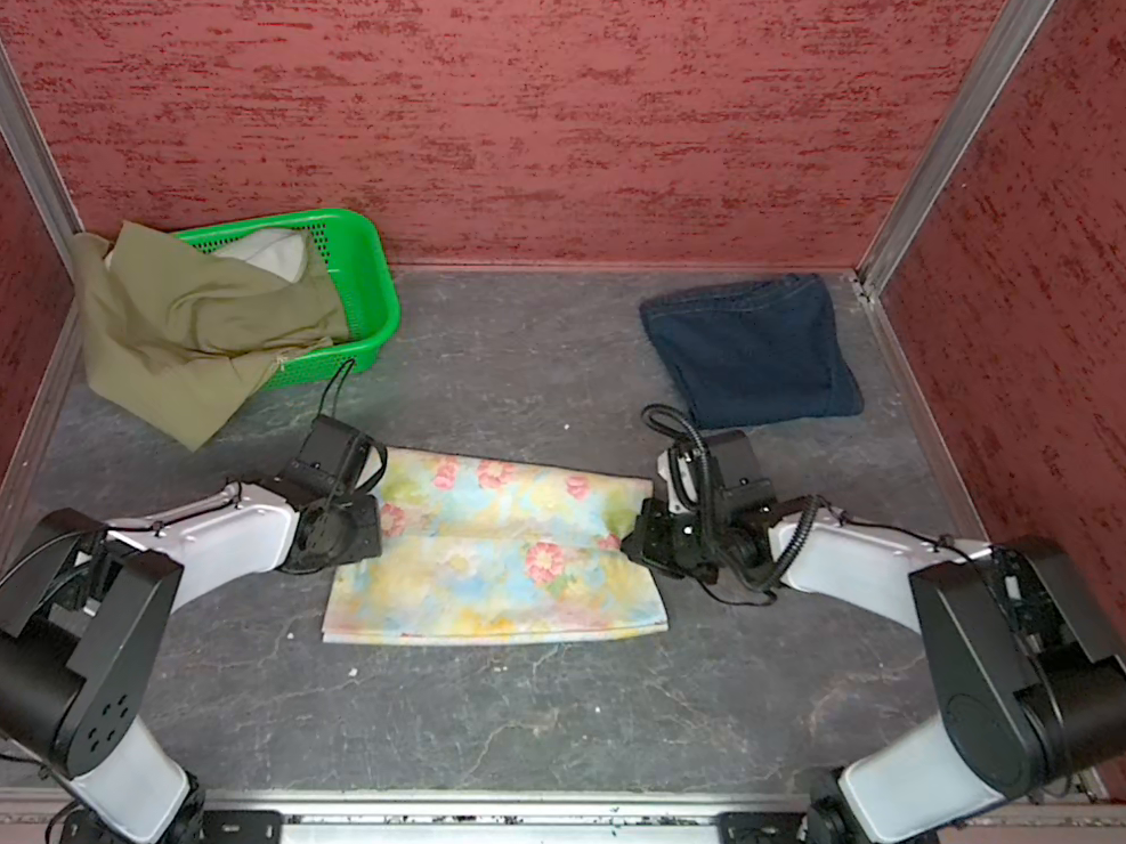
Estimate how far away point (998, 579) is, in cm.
51.9
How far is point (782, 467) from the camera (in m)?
1.036
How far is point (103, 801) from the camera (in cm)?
56.6
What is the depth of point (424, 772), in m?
0.802
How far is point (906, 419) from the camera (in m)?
1.105
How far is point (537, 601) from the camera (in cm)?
90.1
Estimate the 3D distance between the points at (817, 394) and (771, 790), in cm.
48.5
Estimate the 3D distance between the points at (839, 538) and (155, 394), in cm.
73.6
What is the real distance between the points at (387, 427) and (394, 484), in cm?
10.3
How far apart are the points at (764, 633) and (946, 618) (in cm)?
45.0
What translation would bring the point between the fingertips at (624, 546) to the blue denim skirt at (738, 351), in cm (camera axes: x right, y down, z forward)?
19.2, -22.5, 17.0
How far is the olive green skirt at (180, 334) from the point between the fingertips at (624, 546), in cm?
65.2
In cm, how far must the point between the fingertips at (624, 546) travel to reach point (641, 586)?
6.8
